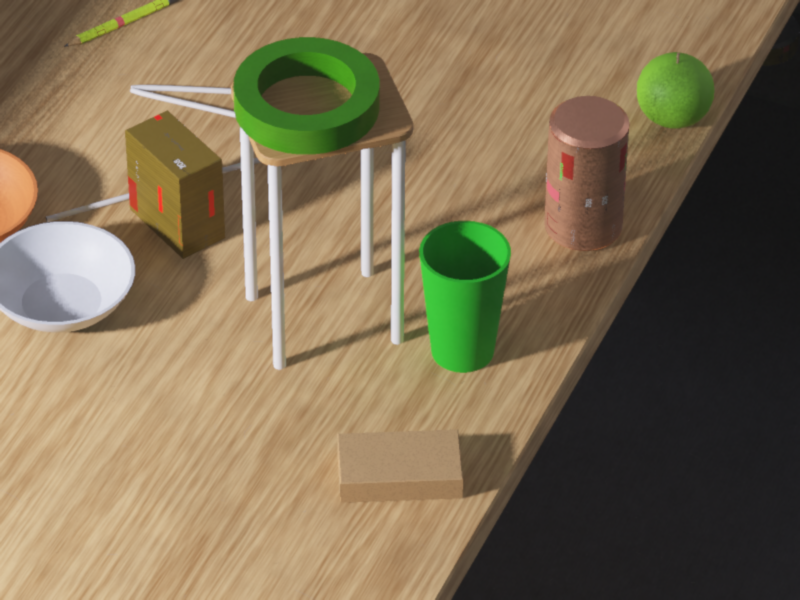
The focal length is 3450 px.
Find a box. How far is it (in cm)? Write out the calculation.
Location: (399, 466)
Opposite edges: (338, 468), (460, 463)
Apparent size = √((460 − 338)² + (468 − 463)²) = 122 px
True size ≈ 9.6 cm
Depth = focal length × true size ÷ apparent size = 3450 × 9.6 ÷ 122 = 271.5 cm
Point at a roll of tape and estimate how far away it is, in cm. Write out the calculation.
Location: (306, 127)
Opposite edges: (234, 96), (378, 96)
Apparent size = 378 − 234 = 144 px
True size ≈ 11.1 cm
Depth = focal length × true size ÷ apparent size = 3450 × 11.1 ÷ 144 = 265.9 cm
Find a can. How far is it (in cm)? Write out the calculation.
Location: (586, 173)
Opposite edges: (583, 250), (590, 96)
Apparent size = √((590 − 583)² + (250 − 96)²) = 154 px
True size ≈ 13.2 cm
Depth = focal length × true size ÷ apparent size = 3450 × 13.2 ÷ 154 = 295.7 cm
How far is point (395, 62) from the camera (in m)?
3.09
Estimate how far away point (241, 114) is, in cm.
265.4
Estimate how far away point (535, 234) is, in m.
2.92
